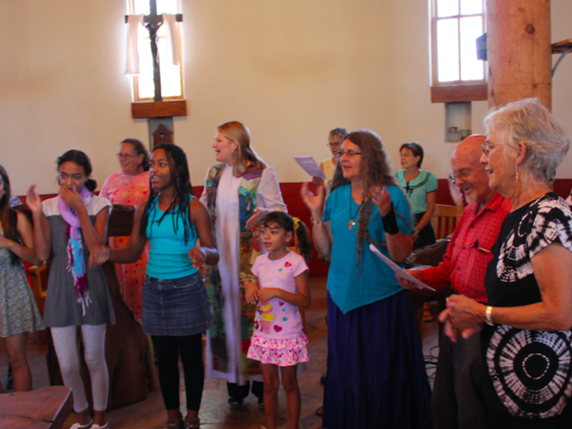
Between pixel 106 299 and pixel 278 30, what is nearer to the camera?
pixel 106 299

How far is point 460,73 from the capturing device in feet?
23.6

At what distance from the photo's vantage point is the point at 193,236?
10.4ft

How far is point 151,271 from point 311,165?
1.52 meters

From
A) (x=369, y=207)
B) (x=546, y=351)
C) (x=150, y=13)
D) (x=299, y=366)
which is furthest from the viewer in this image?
(x=150, y=13)

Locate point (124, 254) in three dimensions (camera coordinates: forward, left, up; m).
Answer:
(3.24, 0.89, -0.22)

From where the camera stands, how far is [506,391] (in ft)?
5.24

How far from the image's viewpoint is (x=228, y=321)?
11.8ft

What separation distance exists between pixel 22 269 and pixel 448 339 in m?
2.52

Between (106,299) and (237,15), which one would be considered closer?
(106,299)

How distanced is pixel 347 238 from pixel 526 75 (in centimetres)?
116

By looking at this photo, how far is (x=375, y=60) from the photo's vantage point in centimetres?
722

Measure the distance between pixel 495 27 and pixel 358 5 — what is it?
4739mm

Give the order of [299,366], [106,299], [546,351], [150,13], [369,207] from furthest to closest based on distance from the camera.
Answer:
[150,13] > [299,366] > [106,299] > [369,207] > [546,351]

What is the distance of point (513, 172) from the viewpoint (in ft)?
5.41

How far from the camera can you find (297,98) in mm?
7400

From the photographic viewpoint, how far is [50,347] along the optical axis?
3.87m

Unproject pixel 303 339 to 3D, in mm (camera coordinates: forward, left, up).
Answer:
(3090, -94, -671)

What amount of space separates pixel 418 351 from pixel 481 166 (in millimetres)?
1106

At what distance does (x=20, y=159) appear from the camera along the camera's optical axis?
7.69m

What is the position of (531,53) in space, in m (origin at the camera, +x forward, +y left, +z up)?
(2.71, -1.17, 0.76)

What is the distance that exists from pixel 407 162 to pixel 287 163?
2.24 metres

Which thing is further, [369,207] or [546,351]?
[369,207]
